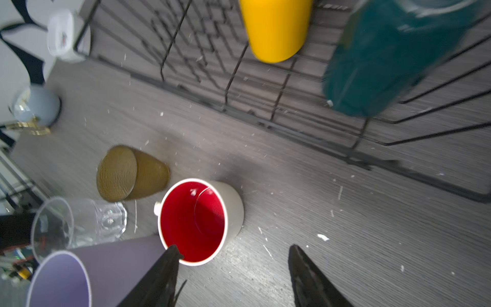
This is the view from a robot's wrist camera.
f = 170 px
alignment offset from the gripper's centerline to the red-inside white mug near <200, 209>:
50 millimetres left, 100 millimetres down.
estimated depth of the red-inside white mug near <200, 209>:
263 millimetres.
